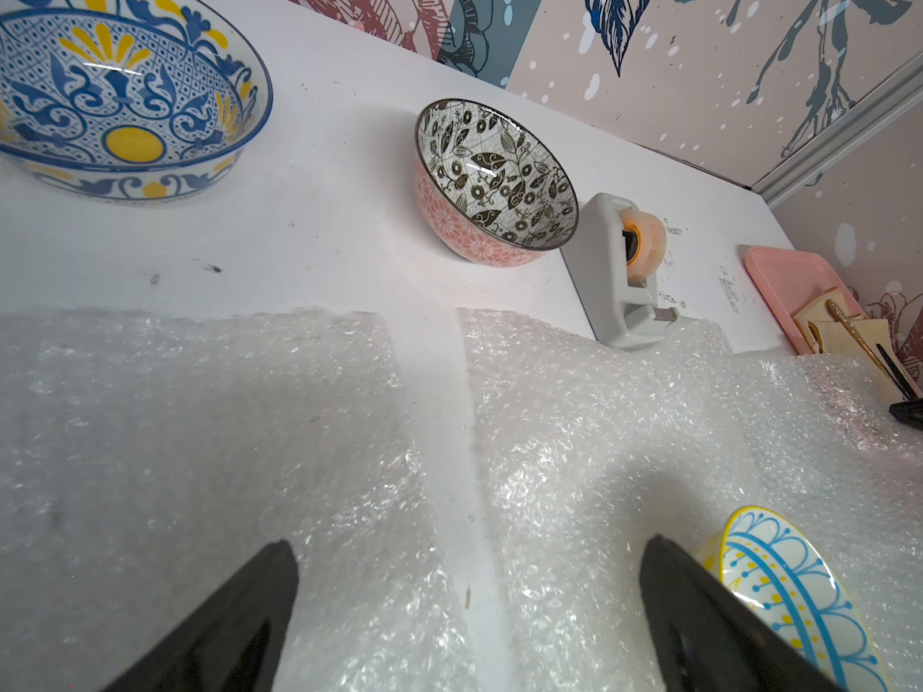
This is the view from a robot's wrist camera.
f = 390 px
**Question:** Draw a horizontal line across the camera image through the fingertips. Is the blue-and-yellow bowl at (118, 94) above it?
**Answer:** Yes.

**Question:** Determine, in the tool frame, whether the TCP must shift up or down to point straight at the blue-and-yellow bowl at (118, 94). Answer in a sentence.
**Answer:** To aim directly at the blue-and-yellow bowl at (118, 94), the end effector must shift, in its own frame, up.

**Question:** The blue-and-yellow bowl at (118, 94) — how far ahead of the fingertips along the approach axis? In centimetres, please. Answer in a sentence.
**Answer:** Measured along the approach axis, the fingertips are short of the blue-and-yellow bowl at (118, 94) by 16.5 centimetres.

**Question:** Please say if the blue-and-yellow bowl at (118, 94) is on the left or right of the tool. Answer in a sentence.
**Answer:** The blue-and-yellow bowl at (118, 94) lies to the gripper's left.

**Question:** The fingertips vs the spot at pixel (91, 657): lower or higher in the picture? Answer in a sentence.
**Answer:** The fingertips are higher in the picture.

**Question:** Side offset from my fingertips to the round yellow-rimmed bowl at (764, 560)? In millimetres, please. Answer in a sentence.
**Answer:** Lining my fingers up with the round yellow-rimmed bowl at (764, 560) takes a sideways move of 174 millimetres right.

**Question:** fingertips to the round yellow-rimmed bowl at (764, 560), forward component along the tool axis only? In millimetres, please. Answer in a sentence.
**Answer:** The gripper's remaining advance to be level with the round yellow-rimmed bowl at (764, 560) is 86 millimetres.

